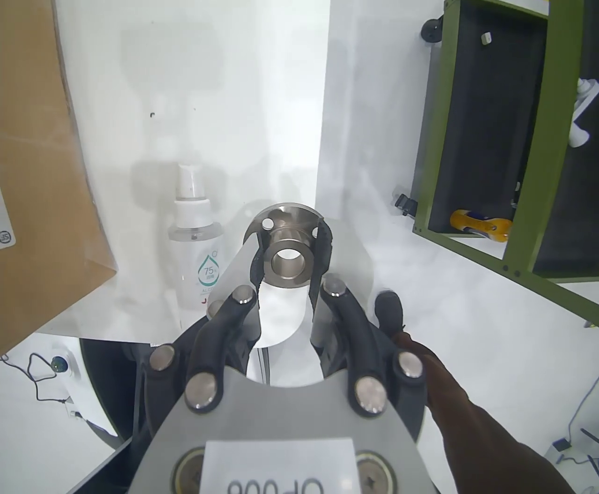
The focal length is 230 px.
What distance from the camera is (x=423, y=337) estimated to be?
0.99 meters

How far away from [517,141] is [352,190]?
1.797ft

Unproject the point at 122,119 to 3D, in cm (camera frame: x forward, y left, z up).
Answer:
(16.8, 13.1, 9.5)

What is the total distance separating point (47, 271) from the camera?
5.24 inches

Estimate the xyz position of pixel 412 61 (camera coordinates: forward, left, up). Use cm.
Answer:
(68.7, -40.5, 59.3)

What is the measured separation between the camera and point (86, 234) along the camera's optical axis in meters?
0.17

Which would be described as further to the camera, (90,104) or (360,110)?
(360,110)

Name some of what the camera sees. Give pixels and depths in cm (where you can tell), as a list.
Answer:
- clear spray bottle (196, 243)
- metal flange (285, 221): 13.4 cm

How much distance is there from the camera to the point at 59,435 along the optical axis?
112.4cm

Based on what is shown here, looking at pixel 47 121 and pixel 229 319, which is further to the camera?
pixel 47 121

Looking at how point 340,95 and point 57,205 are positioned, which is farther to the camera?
point 340,95

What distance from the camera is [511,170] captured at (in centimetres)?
67.3

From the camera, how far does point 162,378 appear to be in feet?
0.21

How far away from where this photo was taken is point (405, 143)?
765 mm

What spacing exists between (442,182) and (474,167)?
0.394 ft

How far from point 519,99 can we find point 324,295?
98.7cm

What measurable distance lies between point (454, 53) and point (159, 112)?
795mm

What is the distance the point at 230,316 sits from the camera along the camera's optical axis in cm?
7.8
